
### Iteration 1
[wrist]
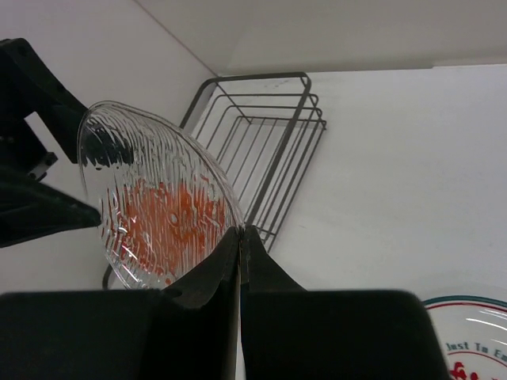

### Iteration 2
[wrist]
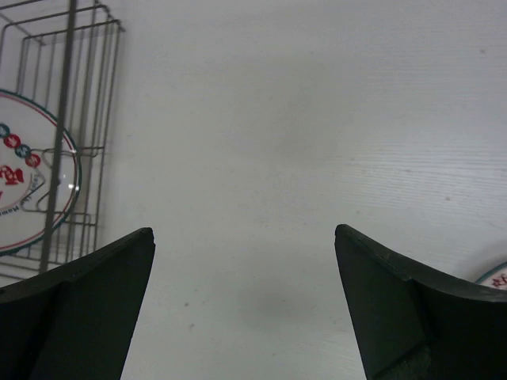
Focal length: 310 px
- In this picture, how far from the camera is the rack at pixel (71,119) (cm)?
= 49.5
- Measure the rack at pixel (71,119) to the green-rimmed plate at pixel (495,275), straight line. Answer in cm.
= 58.8
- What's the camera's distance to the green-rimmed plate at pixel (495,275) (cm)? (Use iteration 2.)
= 28.3
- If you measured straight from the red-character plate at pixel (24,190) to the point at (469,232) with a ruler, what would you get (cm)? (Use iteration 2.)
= 55.9
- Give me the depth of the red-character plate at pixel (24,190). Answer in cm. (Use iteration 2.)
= 44.2
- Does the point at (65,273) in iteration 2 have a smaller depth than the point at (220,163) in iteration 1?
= yes
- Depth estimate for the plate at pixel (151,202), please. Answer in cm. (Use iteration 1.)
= 18.6
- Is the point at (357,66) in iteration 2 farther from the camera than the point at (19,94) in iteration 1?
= yes
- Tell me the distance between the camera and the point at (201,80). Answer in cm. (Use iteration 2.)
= 42.1
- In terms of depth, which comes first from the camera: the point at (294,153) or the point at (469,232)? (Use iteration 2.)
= point at (469,232)
